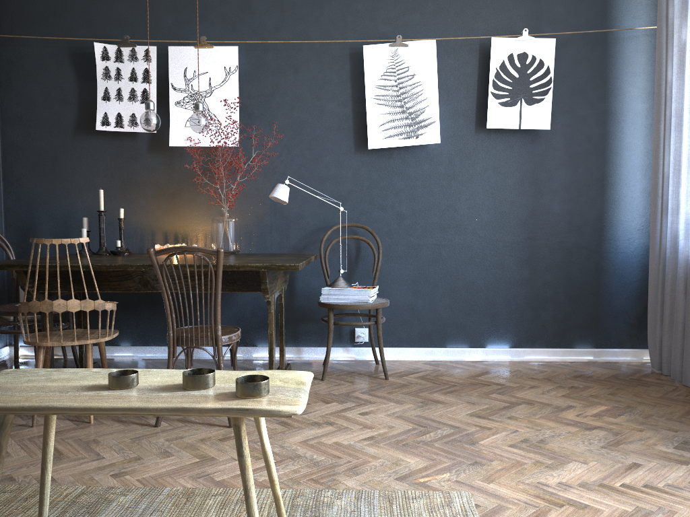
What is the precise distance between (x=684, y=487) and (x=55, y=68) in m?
4.22

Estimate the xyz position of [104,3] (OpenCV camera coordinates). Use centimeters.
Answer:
(-159, -175, 396)

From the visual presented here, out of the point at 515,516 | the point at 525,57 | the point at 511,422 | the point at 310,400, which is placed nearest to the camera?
the point at 515,516

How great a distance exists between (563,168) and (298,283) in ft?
6.26

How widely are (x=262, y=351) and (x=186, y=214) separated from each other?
1.06 metres

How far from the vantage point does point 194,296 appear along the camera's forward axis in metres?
4.08

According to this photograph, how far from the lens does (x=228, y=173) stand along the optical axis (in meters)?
3.76

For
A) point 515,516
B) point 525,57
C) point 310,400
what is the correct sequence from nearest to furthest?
point 515,516
point 310,400
point 525,57

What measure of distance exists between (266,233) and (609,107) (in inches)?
94.4

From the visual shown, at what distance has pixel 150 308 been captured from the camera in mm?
4092

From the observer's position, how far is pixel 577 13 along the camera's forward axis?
386cm

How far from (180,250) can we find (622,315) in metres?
2.95

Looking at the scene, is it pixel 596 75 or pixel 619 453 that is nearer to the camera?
pixel 619 453

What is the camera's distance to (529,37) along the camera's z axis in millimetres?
3767

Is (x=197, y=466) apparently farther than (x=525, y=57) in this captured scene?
No

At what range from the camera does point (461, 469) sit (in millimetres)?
2209

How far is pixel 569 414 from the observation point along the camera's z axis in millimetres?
2856

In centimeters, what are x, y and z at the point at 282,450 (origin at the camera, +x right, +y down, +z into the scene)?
(-25, 73, 240)

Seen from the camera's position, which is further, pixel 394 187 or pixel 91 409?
pixel 394 187

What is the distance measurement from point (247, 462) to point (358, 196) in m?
2.91

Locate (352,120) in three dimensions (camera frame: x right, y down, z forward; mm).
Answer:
(47, -980, 3954)

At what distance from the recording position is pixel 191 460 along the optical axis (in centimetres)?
230

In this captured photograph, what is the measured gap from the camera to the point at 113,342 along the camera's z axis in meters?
4.12
